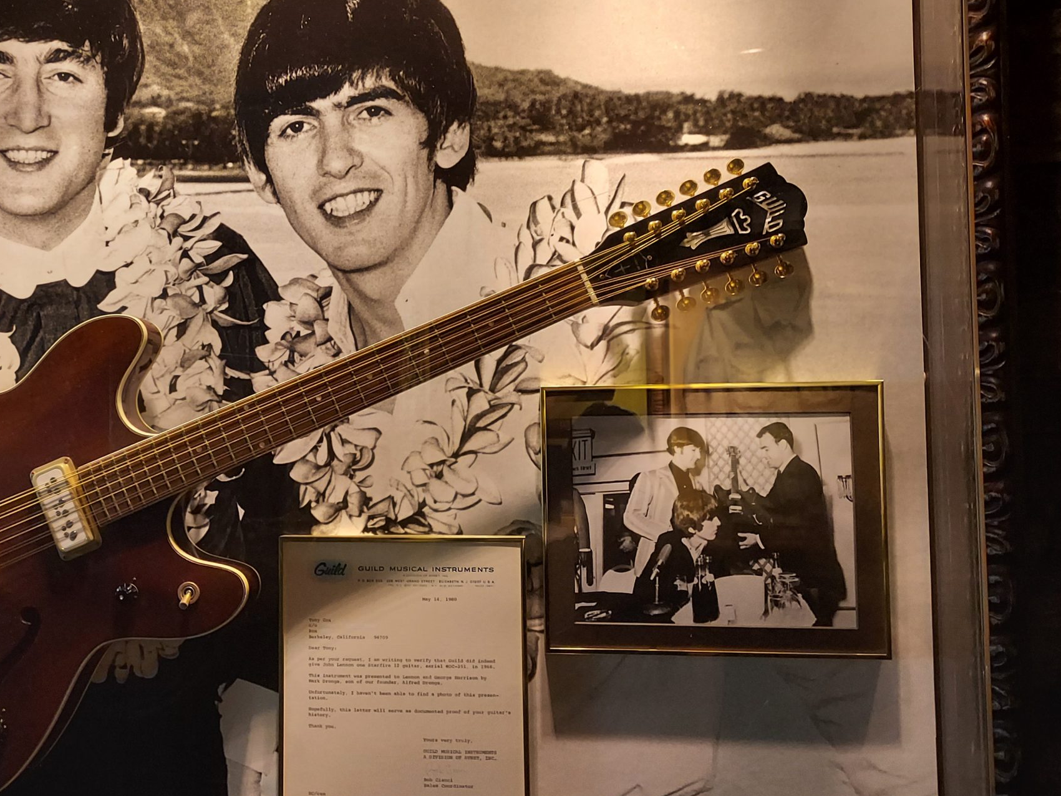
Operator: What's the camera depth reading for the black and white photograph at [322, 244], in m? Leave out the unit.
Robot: 0.978
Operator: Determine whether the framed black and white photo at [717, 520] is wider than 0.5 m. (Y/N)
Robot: N
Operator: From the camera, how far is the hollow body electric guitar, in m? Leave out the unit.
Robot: 0.916
